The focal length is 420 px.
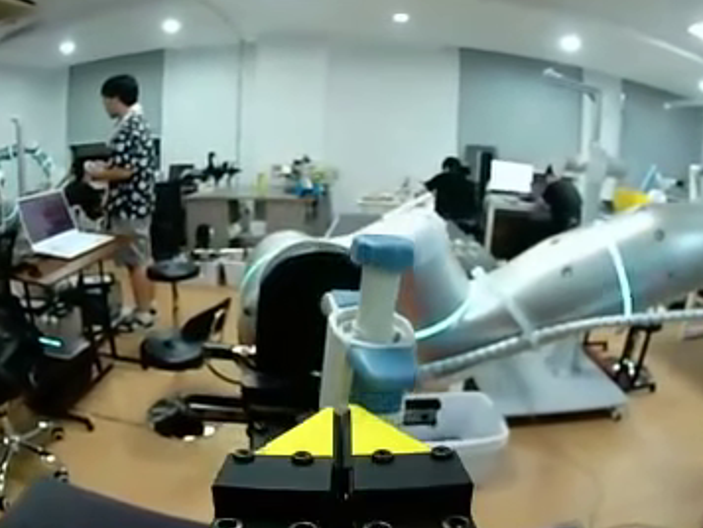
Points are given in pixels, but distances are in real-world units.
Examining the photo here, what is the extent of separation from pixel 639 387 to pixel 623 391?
12.6cm

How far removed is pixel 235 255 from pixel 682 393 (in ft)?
11.480

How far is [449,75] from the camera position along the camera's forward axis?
457.4 centimetres

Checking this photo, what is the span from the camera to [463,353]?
1.211ft

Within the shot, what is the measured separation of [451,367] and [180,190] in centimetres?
393.8

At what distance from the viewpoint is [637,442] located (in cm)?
153.1

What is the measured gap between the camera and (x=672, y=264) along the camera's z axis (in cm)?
29.6

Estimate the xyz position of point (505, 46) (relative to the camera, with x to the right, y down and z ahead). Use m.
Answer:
(1.823, -2.541, 4.202)

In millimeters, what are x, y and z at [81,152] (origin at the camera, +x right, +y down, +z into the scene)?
(-3792, -1556, 4856)

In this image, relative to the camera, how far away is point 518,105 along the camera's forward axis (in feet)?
15.318

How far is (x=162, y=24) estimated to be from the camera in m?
3.484

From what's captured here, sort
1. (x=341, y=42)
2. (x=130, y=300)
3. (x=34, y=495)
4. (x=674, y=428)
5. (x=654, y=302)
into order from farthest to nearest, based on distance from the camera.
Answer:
1. (x=341, y=42)
2. (x=130, y=300)
3. (x=674, y=428)
4. (x=34, y=495)
5. (x=654, y=302)

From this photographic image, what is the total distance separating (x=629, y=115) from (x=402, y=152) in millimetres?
3317

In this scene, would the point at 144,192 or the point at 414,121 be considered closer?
the point at 144,192

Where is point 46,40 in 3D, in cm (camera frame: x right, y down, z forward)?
(-327.6, -240.1, 312.2)

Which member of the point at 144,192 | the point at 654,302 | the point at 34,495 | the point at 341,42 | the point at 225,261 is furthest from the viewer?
the point at 341,42

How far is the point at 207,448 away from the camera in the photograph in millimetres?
1555

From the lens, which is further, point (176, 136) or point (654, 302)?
point (176, 136)

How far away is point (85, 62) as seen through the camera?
176.55 inches

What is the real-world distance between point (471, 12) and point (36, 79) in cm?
541.5

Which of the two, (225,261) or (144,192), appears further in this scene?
(225,261)

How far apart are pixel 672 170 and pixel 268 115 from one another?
569.6 centimetres

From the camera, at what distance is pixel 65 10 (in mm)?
2701
